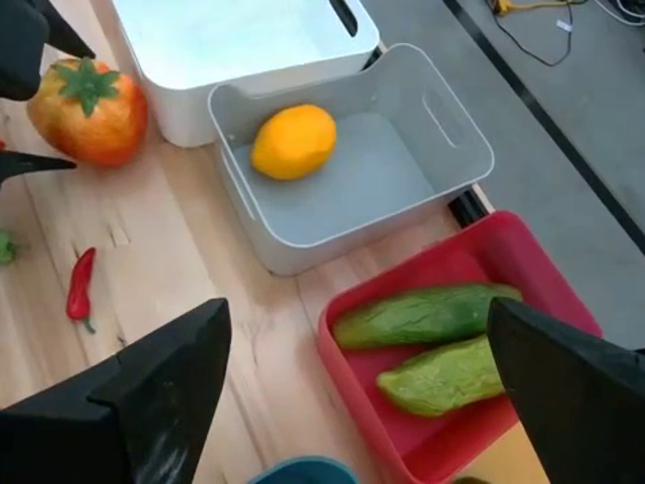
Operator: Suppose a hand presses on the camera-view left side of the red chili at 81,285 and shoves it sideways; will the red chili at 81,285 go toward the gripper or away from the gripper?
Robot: toward the gripper
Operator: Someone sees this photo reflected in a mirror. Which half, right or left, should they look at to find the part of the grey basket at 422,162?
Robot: left
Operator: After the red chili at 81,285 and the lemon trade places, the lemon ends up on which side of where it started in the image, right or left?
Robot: left
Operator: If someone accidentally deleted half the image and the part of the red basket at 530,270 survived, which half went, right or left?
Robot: left
